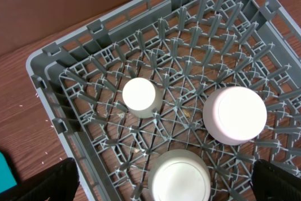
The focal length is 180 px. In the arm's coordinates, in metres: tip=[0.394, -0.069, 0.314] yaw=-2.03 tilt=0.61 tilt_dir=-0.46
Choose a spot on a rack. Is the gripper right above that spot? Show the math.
Rack: at (47, 62)
Where the gripper would land: (163, 142)
Error right in the picture ~ -0.241 m
Error up in the picture ~ 0.158 m
Picture right, in the arm's axes = (cos(yaw), sin(yaw)) = (cos(-2.03), sin(-2.03)) = (-0.443, -0.896)
Picture up, in the arm's axes = (-sin(yaw), cos(yaw)) = (0.896, -0.443)
Move = error right * picture right + error up * picture up = -0.241 * (-0.443, -0.896) + 0.158 * (0.896, -0.443) = (0.248, 0.146) m
Goal = tip + move = (0.394, -0.069) + (0.248, 0.146) = (0.642, 0.077) m
Distance to move = sqrt(0.248**2 + 0.146**2) = 0.288 m
Lined up (within 0.02 m)? 0.288 >= 0.02, so no
